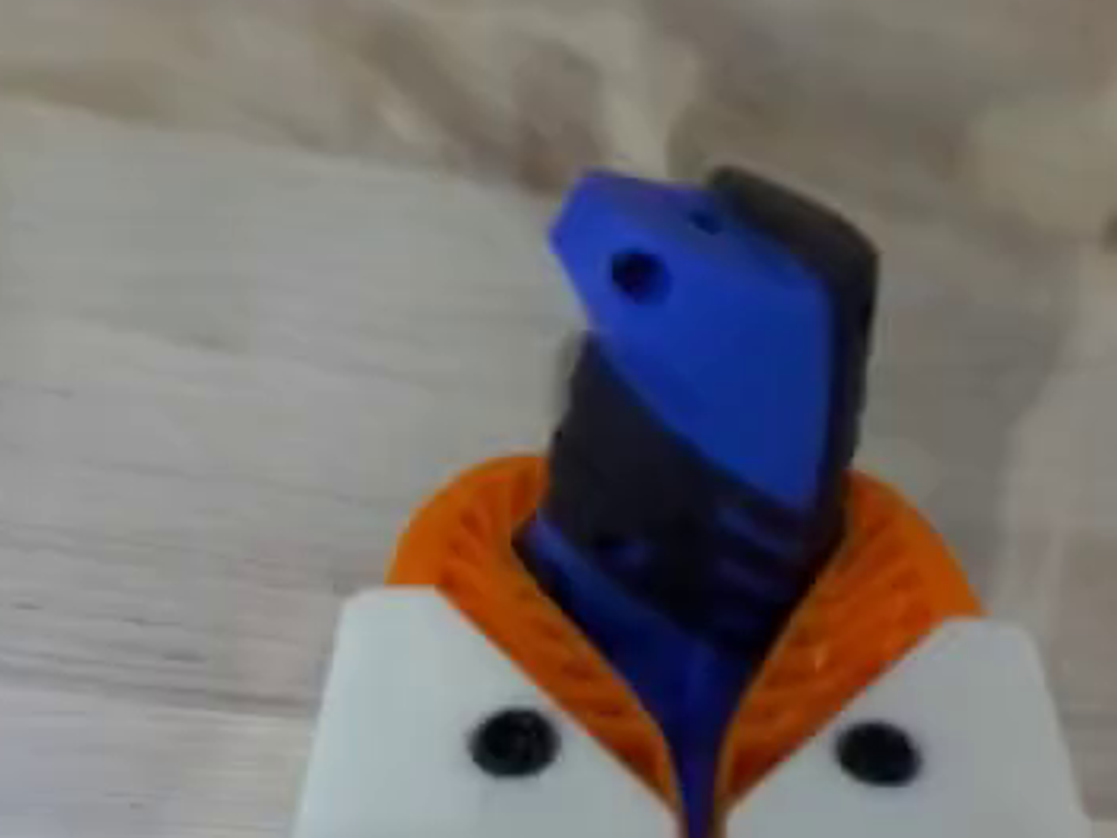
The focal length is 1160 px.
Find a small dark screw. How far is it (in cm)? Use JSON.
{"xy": [518, 734], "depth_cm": 14.4}
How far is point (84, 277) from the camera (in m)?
0.256
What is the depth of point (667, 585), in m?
0.171
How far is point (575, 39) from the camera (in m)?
0.248
